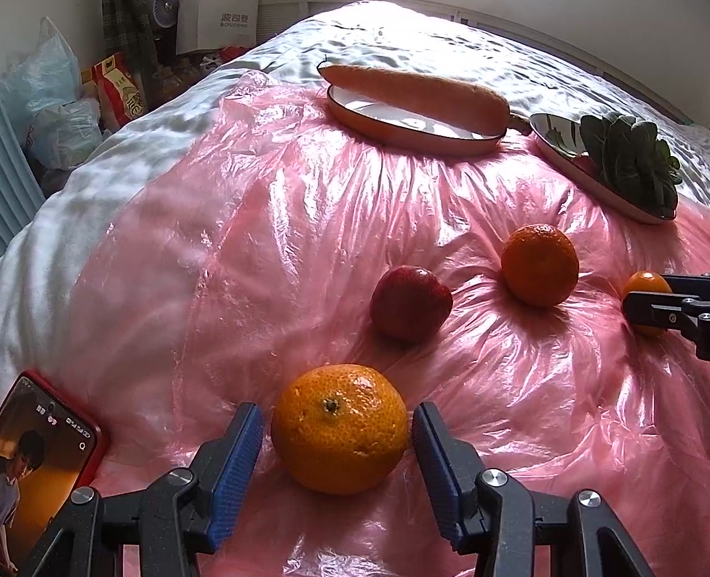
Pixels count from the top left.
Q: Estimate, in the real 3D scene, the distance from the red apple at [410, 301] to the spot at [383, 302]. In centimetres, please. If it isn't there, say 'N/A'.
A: 1.1
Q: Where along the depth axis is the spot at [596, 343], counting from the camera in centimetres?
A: 14.8
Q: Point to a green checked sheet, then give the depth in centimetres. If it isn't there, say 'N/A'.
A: N/A
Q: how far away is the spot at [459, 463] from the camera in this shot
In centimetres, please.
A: 7.8
